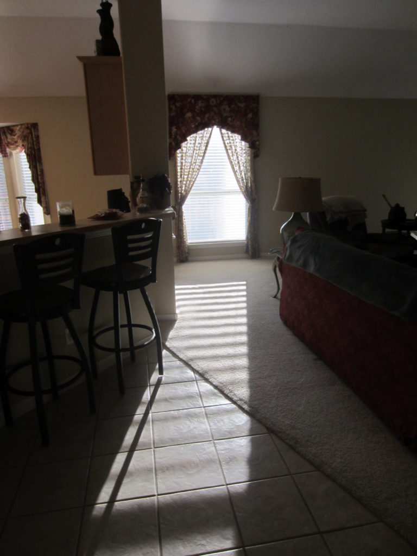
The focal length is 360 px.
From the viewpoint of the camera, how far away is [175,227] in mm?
5598

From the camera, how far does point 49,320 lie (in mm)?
2211

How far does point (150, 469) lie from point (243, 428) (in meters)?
0.55

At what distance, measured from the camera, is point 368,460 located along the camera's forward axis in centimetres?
177

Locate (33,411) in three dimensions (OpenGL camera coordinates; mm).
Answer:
(-1056, -804, -2180)

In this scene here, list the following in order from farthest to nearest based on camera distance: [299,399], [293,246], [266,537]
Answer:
[293,246]
[299,399]
[266,537]

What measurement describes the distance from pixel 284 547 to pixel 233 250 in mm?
4822

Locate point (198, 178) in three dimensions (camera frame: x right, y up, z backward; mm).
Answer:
(-147, 1537, -5574)

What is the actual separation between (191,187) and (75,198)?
1.73 meters

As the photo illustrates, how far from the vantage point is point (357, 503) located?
5.11ft

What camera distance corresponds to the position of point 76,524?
58.5 inches

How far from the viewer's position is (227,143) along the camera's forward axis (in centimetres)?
540

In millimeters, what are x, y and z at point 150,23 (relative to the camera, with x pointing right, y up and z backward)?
(-457, 2015, -2855)

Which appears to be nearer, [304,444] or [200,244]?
[304,444]

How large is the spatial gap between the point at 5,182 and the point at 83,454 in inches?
196

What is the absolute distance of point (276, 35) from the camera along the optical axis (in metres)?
4.36

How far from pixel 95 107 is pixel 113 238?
60.0 inches

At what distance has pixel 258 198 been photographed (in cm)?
572

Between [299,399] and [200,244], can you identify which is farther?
[200,244]

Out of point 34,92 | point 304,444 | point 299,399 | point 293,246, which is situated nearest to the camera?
point 304,444

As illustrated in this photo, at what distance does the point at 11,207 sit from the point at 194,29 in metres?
3.65

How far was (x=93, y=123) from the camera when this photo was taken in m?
2.97

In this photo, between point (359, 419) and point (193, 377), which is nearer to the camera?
point (359, 419)
